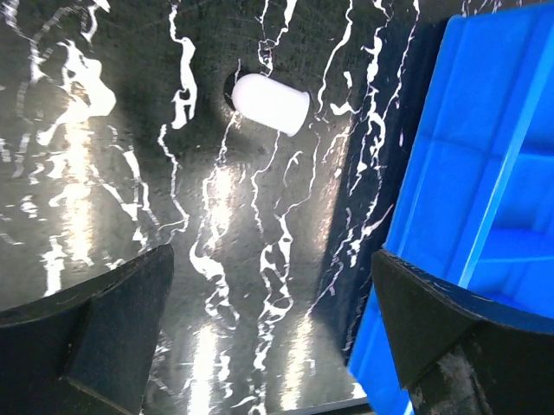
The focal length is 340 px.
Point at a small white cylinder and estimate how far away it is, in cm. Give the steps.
Pixel: (271, 101)
Endpoints: (233, 88), (306, 117)
Span in the image = √((306 − 233)² + (117 − 88)²) = 79 px
Actual span ≈ 4.6 cm
Distance = focal length × actual span ÷ span in the image = 340 × 4.6 ÷ 79 = 19.8 cm
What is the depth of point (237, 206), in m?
0.24
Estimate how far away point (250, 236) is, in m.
0.26
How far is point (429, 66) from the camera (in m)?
0.25
